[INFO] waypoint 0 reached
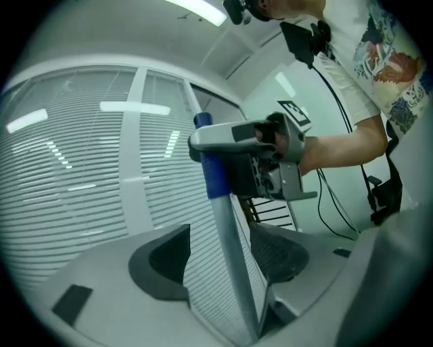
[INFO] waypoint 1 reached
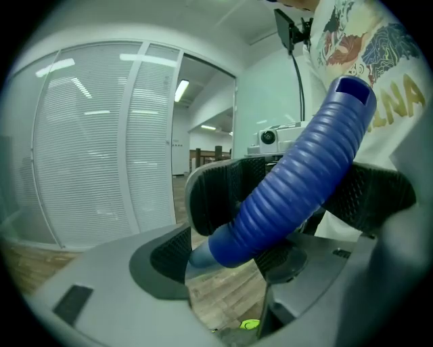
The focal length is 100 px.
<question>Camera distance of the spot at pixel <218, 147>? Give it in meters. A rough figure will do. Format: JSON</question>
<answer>{"value_m": 2.9}</answer>
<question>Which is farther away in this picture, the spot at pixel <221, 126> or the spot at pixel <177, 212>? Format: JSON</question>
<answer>{"value": "spot at pixel <221, 126>"}</answer>
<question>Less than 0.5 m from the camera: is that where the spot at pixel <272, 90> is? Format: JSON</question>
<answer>{"value": false}</answer>
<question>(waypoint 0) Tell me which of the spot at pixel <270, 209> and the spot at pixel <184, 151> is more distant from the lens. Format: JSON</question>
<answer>{"value": "spot at pixel <270, 209>"}</answer>
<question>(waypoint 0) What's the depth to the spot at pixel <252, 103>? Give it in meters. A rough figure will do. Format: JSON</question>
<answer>{"value_m": 1.4}</answer>
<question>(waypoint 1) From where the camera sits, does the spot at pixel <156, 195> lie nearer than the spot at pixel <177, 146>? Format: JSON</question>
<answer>{"value": true}</answer>
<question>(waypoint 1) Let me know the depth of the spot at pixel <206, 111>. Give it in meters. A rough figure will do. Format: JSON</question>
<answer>{"value_m": 3.3}</answer>
